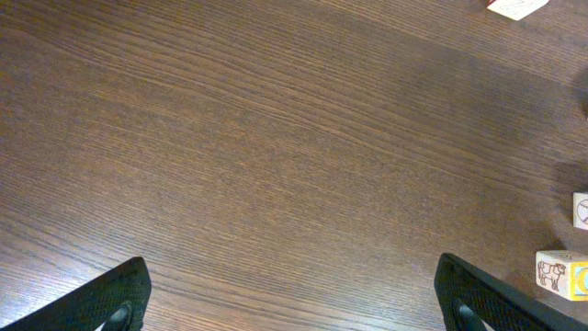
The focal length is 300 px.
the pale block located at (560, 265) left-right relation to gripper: Right
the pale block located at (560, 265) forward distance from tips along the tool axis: 11 centimeters
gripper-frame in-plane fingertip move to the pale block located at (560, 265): 21 centimeters to the right, 10 centimeters down
